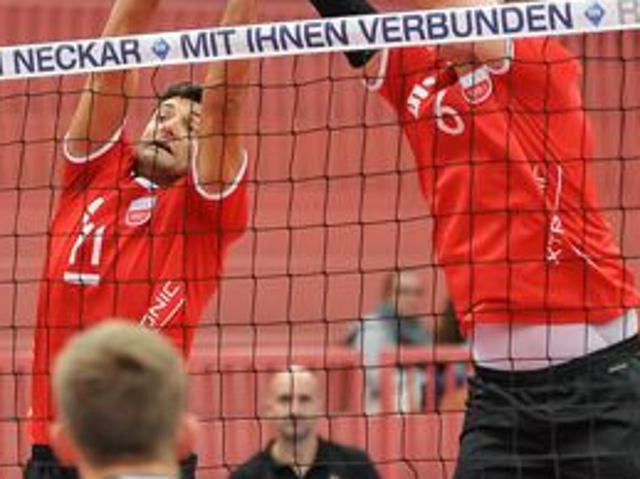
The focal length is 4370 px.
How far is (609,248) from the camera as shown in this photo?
45.3 feet

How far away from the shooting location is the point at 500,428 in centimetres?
1368

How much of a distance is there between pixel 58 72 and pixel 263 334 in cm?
1237

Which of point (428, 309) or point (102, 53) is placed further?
point (428, 309)

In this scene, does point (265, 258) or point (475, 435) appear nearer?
point (475, 435)

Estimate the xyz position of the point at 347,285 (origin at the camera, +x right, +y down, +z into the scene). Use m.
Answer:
(0.17, 0.29, 27.72)

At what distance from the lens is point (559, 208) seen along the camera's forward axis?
13.7 meters

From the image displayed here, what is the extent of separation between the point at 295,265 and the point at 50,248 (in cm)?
1323

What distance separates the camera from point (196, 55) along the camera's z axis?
46.6ft

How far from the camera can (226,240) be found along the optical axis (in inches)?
587

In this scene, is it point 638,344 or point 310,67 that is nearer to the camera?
point 638,344

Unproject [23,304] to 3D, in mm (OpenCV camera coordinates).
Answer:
(-1749, 386, 25752)

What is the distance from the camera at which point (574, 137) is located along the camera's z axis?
13890mm

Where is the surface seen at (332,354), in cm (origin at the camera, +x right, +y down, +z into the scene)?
(6, 60, 2266)

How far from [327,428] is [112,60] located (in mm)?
7964

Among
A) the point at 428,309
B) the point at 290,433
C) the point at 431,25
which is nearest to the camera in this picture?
the point at 431,25

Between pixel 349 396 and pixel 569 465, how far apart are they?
9.19 m

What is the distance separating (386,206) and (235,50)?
14.9 meters

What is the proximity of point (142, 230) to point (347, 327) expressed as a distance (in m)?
12.1

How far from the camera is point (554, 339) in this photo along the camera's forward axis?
1365 cm

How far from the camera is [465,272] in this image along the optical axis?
13835 millimetres

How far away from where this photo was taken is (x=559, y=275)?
13.7 m

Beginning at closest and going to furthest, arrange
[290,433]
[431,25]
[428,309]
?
1. [431,25]
2. [290,433]
3. [428,309]
